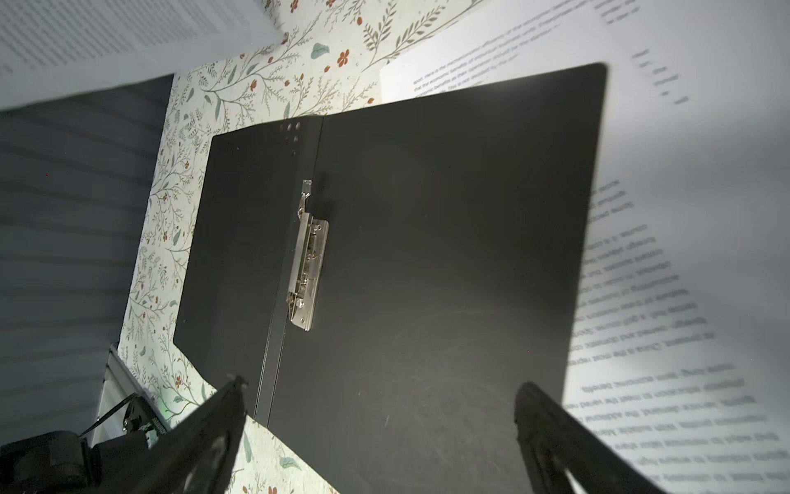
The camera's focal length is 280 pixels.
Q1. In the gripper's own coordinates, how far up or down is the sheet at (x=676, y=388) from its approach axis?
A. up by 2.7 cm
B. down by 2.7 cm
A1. B.

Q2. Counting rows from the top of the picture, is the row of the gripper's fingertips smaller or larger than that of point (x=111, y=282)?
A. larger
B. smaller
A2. A.

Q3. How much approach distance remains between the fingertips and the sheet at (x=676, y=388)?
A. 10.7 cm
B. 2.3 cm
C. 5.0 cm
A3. B.

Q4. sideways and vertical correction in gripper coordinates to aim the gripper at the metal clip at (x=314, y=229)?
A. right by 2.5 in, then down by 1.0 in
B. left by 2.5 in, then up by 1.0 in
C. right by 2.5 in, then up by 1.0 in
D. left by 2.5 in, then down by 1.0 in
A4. D.

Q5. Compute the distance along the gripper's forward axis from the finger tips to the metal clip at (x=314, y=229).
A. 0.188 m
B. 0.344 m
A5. A.

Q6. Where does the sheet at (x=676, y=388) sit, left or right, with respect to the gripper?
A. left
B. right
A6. B.

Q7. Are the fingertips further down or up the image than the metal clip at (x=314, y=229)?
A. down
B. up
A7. A.

